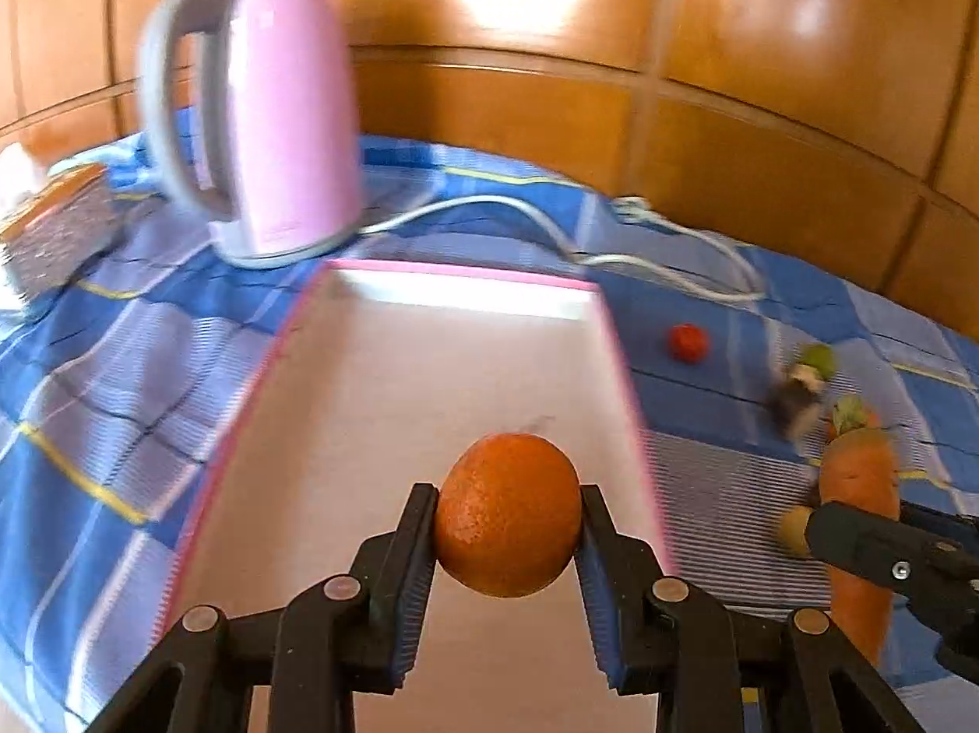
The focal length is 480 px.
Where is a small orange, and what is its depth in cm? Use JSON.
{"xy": [508, 501], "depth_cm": 10.1}
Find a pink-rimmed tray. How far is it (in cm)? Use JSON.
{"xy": [392, 364], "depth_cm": 28.0}
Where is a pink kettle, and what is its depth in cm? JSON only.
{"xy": [275, 181], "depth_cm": 31.0}
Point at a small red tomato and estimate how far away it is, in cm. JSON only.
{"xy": [686, 343], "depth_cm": 31.7}
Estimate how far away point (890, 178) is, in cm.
40.0
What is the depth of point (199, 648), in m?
0.06
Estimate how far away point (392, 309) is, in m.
0.32
